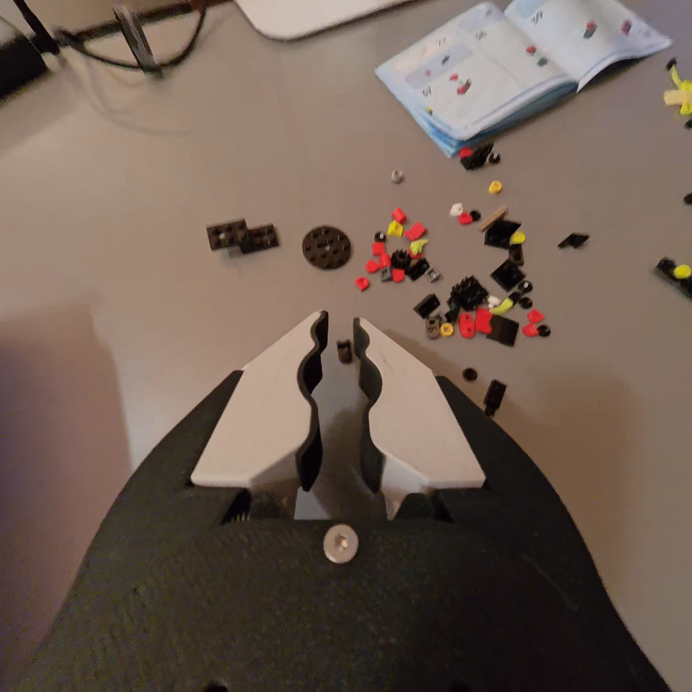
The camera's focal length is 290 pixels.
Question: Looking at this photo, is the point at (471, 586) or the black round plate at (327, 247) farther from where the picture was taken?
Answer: the black round plate at (327, 247)

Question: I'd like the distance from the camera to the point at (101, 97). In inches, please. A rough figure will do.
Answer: ~9 inches

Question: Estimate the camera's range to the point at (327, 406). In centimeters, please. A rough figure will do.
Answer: ~17 centimeters

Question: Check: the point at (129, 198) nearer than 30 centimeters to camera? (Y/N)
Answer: Y

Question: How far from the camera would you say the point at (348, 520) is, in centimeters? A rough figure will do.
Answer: ~15 centimeters

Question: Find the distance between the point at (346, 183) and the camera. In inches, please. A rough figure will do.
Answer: ~8 inches

